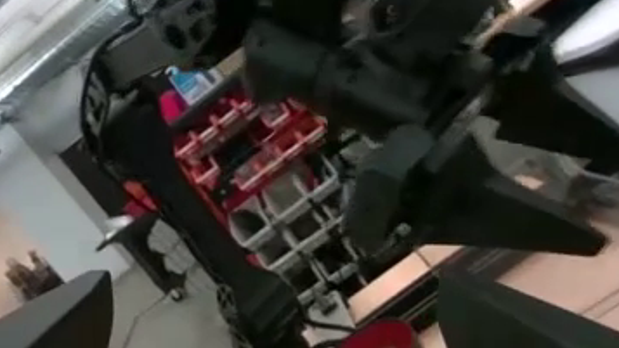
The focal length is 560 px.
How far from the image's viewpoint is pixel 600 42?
1.924m

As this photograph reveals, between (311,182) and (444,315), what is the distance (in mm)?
2188

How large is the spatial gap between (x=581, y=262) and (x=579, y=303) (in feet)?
0.212

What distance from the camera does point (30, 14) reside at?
421.5 cm

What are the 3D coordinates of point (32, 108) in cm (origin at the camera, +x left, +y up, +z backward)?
(252.5, 60.7, -479.4)

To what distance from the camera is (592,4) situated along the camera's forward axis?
2.417 metres

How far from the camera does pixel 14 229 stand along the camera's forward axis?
470.1 cm

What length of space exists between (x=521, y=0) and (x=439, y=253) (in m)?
1.726

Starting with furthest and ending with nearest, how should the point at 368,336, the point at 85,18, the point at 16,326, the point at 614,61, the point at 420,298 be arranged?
the point at 85,18
the point at 614,61
the point at 420,298
the point at 368,336
the point at 16,326

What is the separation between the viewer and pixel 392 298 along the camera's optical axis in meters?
0.727

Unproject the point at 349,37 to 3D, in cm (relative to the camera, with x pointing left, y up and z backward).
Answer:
(-2.0, 7.3, -31.1)

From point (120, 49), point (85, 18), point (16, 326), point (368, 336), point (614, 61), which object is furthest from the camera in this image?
point (85, 18)

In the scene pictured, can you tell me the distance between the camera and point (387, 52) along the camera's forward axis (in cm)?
29.5

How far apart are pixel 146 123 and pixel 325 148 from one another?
1768 mm

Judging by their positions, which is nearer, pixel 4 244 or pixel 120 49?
pixel 120 49

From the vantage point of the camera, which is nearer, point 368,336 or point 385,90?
point 385,90

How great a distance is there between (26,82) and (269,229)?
3.616 m

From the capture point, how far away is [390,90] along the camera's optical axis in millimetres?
298

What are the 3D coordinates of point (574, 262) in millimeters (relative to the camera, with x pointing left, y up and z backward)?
(-263, -90, -607)

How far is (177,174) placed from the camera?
1.904ft

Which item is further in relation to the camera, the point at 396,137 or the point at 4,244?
the point at 4,244

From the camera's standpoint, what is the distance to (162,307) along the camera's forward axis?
15.138 ft

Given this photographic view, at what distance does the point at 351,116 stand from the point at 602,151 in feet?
0.439
